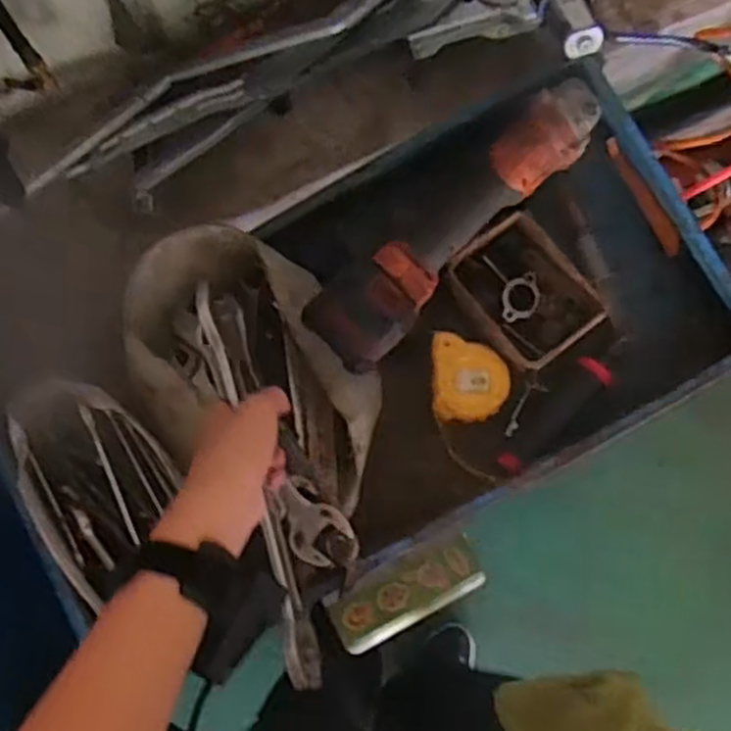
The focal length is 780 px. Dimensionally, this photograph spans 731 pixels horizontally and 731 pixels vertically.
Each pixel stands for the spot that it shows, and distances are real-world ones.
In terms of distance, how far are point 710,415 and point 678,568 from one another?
34.5 centimetres

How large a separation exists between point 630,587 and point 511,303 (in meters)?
1.164

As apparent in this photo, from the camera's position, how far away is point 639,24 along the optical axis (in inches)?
33.59

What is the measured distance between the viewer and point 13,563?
667 mm

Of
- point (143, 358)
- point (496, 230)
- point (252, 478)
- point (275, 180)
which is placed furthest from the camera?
point (275, 180)

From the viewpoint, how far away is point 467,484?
75.9cm

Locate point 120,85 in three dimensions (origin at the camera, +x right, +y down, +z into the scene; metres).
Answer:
(-0.245, -0.280, 0.781)

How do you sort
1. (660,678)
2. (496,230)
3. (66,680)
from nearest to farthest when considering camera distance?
(66,680) < (496,230) < (660,678)

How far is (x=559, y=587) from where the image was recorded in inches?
66.02

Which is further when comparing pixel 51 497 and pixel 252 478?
pixel 51 497

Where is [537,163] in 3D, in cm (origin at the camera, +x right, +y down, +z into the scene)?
(15.5, -18.2, 70.3)

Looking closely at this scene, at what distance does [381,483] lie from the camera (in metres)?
0.771

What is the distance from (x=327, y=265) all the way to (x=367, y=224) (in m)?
0.054

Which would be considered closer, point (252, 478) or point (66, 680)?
point (66, 680)

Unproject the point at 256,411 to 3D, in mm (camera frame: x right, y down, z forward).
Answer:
(-70, 29, 503)

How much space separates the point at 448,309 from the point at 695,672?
129.5 centimetres

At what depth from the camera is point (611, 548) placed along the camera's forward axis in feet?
5.552

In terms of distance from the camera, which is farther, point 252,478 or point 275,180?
point 275,180

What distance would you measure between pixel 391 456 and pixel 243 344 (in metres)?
0.183

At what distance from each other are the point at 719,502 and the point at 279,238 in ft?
4.327

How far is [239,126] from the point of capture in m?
0.758

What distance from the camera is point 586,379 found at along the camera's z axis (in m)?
0.757

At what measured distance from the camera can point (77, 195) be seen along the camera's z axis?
773 millimetres
